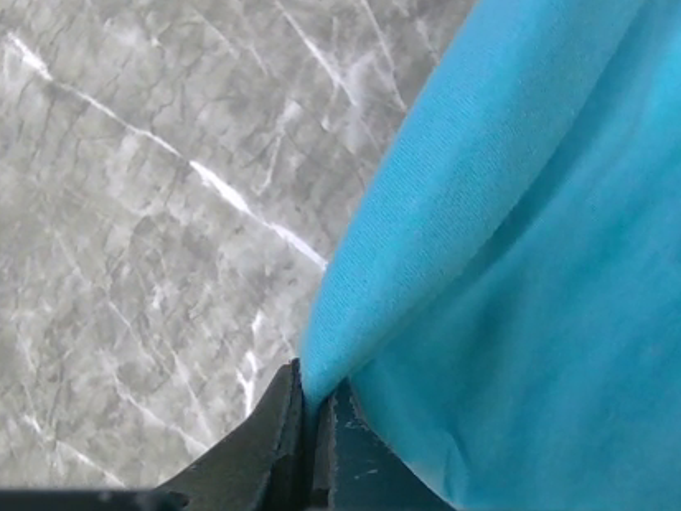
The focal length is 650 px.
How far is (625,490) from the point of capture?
7.22 inches

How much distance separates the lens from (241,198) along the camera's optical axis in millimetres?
249

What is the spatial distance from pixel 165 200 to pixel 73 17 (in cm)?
9.2

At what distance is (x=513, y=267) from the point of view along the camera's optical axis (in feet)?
0.64

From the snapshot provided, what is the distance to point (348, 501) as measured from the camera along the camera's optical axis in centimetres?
7.4

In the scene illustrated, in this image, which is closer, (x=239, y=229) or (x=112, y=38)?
(x=239, y=229)

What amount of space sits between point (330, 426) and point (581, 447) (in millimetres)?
115

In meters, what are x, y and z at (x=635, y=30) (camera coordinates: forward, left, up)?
(0.187, -0.084, 0.064)

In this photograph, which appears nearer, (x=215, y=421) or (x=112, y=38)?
(x=215, y=421)

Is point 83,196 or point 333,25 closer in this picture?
point 333,25

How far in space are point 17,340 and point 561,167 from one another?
23.0 centimetres

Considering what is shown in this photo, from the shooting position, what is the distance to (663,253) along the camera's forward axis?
188 mm

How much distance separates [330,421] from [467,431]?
98 mm

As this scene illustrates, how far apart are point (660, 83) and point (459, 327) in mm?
90

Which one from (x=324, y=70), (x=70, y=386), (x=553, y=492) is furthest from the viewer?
(x=70, y=386)

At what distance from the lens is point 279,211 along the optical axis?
0.24m

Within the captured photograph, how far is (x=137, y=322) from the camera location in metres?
0.26

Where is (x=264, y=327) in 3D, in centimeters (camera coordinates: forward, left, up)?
(24.2, 2.9, -2.7)

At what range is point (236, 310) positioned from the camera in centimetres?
24.6

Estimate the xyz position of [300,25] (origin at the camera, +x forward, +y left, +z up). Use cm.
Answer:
(24.8, 1.5, 8.5)

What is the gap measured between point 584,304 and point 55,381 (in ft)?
0.69

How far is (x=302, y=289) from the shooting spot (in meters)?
0.24

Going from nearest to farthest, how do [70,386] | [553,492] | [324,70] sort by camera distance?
[553,492] < [324,70] < [70,386]
